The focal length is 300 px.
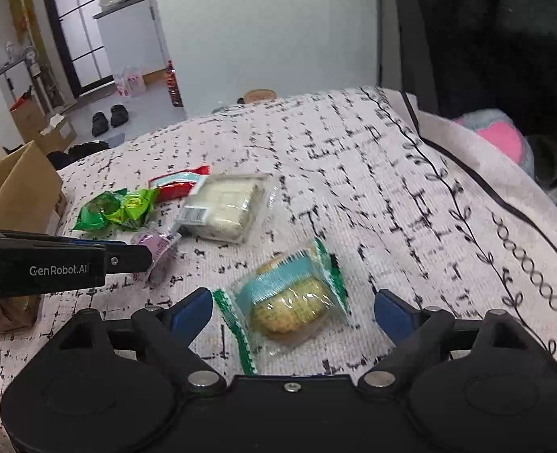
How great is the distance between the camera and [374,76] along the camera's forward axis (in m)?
1.25

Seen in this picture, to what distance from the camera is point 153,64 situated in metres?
2.02

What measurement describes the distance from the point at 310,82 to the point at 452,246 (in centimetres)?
126.9

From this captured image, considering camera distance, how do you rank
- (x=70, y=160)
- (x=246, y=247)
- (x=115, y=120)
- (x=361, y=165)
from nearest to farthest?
(x=246, y=247) → (x=361, y=165) → (x=70, y=160) → (x=115, y=120)

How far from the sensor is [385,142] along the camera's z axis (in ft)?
0.84

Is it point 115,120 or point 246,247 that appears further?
point 115,120

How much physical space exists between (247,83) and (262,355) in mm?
1278

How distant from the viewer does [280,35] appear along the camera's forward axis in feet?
3.53

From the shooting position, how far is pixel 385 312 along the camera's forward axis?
0.363 feet

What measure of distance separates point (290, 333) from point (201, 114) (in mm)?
1341

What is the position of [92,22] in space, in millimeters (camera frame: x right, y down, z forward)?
(-1810, -1911, 1935)

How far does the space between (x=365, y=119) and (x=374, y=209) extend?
0.12m

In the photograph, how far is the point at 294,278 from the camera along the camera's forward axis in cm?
13.7

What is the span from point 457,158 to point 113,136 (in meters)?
1.76

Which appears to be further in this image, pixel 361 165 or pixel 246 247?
pixel 361 165

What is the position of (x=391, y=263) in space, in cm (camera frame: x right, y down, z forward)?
(6.5, 2.2, 16.5)

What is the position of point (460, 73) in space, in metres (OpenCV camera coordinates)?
(0.174, -0.147, 0.223)

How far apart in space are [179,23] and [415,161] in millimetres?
1203

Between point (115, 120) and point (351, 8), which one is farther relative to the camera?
point (115, 120)

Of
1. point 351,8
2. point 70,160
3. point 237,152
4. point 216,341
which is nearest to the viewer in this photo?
point 216,341

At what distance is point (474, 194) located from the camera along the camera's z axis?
0.19 metres

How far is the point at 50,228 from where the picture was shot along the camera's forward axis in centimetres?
26.6

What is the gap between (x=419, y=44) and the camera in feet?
0.76
